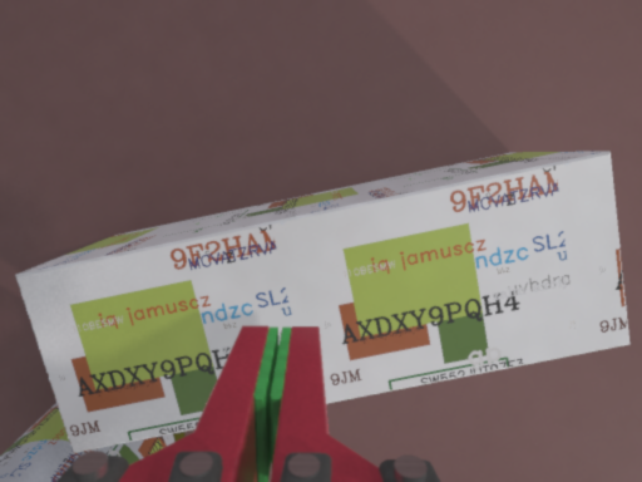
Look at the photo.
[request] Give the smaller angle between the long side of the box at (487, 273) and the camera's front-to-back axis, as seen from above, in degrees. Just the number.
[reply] 80
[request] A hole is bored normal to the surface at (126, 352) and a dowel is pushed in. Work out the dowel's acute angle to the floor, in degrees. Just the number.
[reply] 90
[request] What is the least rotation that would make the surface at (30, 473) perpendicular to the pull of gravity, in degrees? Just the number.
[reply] 90
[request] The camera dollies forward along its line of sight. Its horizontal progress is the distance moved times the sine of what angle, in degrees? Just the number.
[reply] 10
